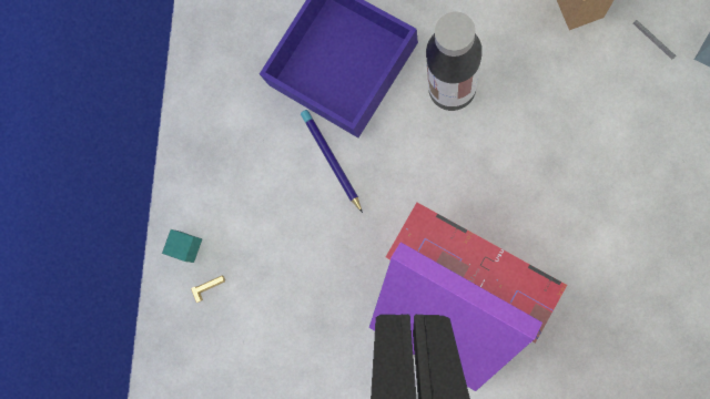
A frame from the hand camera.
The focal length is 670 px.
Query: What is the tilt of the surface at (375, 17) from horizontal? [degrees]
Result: 88°.
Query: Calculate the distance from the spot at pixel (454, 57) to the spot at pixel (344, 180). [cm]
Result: 17.0 cm.
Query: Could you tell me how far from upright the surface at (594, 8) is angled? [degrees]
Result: 0°.
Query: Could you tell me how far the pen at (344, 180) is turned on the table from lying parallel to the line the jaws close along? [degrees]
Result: 59°.
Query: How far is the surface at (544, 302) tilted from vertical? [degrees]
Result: 90°.
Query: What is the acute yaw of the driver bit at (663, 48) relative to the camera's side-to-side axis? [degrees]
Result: 48°.
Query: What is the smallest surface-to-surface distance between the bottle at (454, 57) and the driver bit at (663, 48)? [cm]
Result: 15.2 cm.
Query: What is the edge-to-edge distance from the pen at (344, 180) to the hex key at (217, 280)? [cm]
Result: 14.1 cm.
